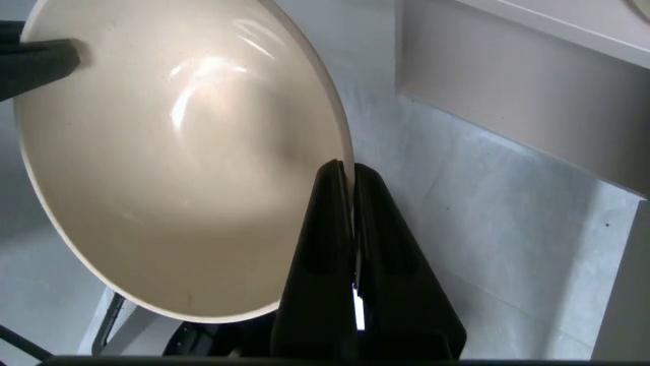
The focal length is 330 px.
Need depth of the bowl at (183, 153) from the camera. 212 mm
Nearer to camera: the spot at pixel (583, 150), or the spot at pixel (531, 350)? The spot at pixel (583, 150)
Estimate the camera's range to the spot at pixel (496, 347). 594 mm
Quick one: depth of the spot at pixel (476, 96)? 501 mm
